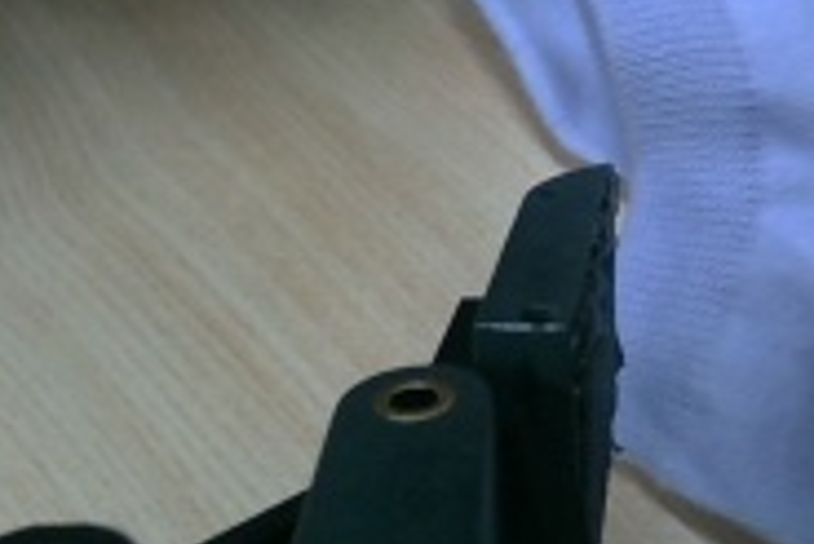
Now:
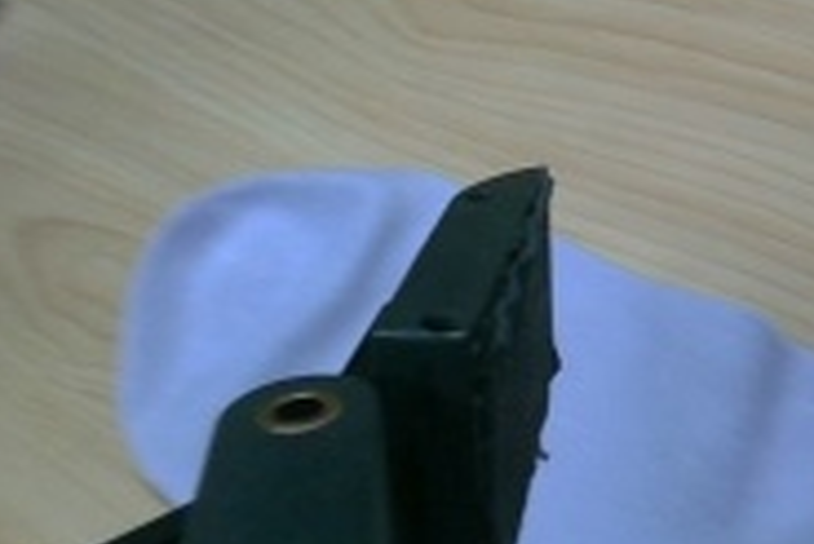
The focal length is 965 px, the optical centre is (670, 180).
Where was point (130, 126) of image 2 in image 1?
out of view
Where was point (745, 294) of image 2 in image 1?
out of view
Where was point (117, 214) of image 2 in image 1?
out of view
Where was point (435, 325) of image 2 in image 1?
on the gripper
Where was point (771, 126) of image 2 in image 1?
out of view
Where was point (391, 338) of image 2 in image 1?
on the gripper
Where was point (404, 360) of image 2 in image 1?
on the gripper
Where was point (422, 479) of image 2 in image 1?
on the gripper
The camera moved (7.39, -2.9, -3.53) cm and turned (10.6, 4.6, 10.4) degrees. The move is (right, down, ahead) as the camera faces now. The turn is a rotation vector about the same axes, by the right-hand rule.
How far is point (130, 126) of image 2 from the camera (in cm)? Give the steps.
In image 1: out of view, so can't triangulate
Estimated depth ≈ 23.6 cm
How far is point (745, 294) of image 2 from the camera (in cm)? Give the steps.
In image 1: out of view, so can't triangulate
Estimated depth ≈ 18.8 cm
